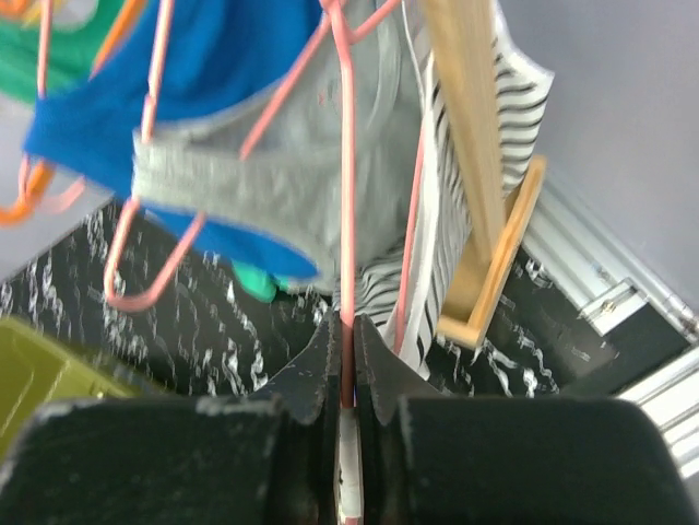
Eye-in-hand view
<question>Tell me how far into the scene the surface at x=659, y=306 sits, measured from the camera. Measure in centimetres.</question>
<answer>Depth: 48.4 centimetres.</answer>
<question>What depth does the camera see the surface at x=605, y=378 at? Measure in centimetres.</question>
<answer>46.4 centimetres, roughly.</answer>
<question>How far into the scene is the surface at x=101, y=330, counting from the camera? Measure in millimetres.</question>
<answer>The camera is 733 millimetres from the surface at x=101, y=330.</answer>
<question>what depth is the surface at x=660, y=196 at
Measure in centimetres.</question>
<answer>Close to 43.2 centimetres.</answer>
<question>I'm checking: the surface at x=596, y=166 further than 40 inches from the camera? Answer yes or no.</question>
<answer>No.</answer>
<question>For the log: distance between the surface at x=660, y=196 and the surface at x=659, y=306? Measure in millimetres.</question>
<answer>Close to 133 millimetres.</answer>
